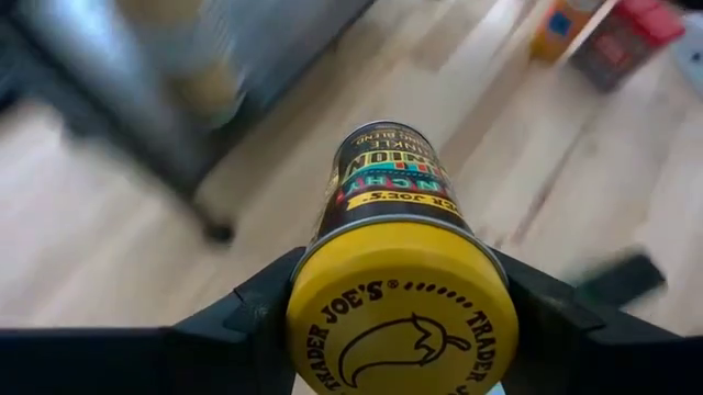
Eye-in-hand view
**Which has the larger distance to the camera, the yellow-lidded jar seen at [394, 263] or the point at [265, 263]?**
The point at [265, 263]

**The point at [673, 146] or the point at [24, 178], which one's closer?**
The point at [24, 178]

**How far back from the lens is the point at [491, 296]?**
6.7 cm

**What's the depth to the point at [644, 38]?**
35.9 cm

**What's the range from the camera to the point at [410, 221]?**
7.2 cm

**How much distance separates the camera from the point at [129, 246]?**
31.9 cm

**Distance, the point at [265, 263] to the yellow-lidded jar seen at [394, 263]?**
27.6 cm

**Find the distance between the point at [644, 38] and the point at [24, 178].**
62.7 cm

